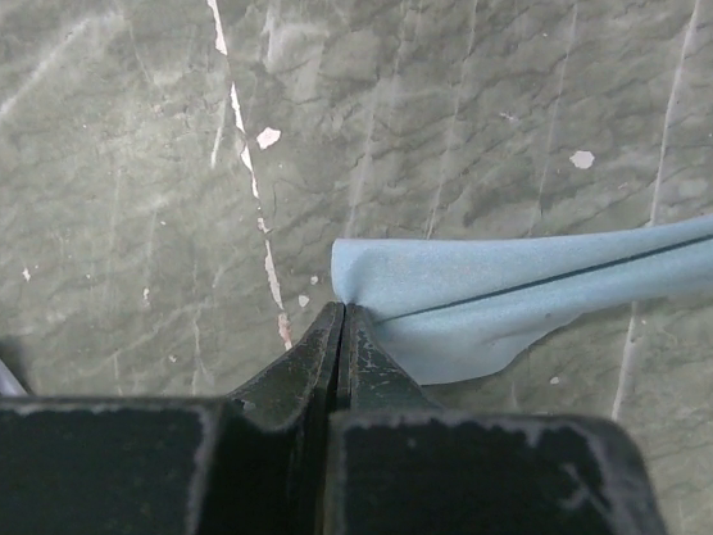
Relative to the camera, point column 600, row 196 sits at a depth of 6.9 inches.
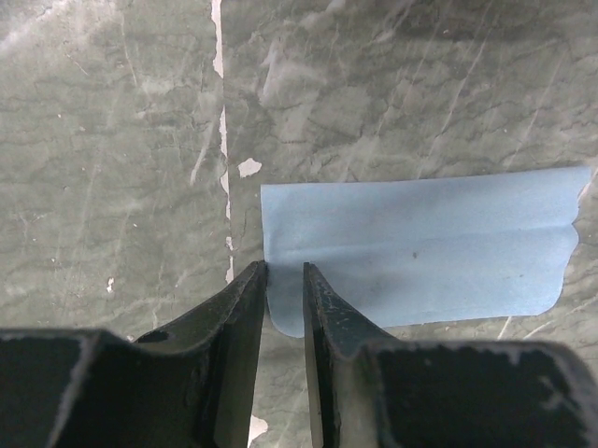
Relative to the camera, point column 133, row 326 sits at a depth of 6.1 inches.
